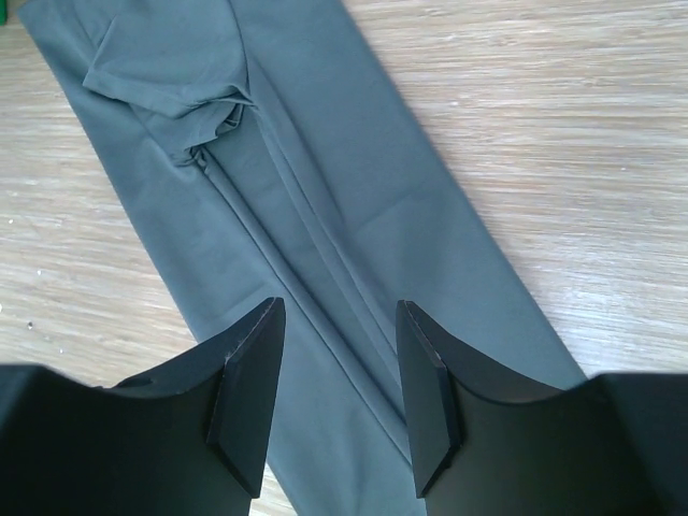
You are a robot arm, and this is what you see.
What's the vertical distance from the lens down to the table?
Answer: 27.7 cm.
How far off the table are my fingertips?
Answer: 13.8 cm.
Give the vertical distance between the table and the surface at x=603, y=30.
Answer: 0.0 cm.
